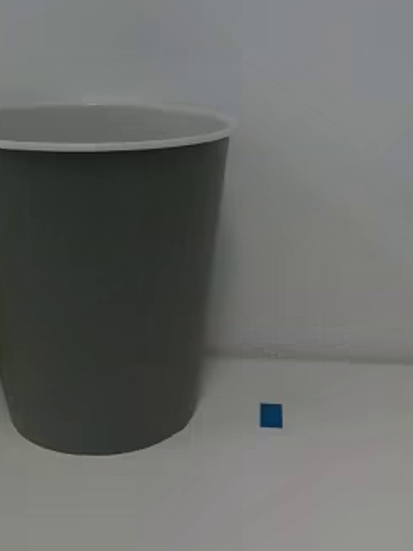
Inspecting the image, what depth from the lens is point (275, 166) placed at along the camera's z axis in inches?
22.61

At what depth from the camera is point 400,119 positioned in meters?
0.543

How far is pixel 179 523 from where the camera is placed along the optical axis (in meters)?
0.413

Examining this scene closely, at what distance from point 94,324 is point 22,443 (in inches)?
5.38

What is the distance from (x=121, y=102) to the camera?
57.5cm

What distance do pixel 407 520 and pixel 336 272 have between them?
25.3 cm

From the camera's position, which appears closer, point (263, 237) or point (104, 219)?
point (104, 219)

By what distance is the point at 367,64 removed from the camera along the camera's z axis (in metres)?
0.533

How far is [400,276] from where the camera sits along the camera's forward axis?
59.3 centimetres

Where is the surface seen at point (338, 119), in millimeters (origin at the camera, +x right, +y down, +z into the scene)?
(106, -123, 550)

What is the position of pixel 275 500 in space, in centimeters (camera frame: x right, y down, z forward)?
(4.7, 15.3, 43.1)

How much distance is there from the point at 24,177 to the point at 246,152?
0.225 meters

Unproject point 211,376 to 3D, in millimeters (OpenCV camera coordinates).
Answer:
(5, 95, 607)

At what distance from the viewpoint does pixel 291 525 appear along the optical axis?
0.406 meters

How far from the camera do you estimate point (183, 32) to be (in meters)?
0.549

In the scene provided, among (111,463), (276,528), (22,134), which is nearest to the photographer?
(276,528)

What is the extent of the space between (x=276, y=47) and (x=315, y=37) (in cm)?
3.0

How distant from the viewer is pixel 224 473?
1.523 ft

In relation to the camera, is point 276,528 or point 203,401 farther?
point 203,401

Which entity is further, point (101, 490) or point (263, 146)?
point (263, 146)

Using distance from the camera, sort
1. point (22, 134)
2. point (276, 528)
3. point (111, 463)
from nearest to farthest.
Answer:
point (276, 528) → point (111, 463) → point (22, 134)

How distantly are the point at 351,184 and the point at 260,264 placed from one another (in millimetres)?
107

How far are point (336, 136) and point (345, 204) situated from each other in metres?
0.058
